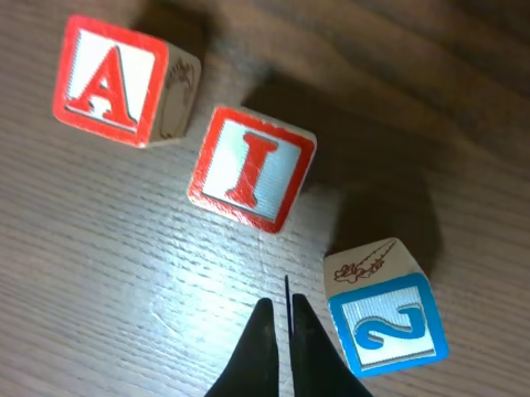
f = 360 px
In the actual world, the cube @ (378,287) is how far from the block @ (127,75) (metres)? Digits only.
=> 0.092
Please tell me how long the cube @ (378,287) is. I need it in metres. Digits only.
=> 0.040
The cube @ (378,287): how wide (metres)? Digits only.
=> 0.028
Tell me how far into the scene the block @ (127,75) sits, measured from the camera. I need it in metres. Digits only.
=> 0.098
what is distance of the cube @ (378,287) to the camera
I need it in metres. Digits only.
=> 0.102
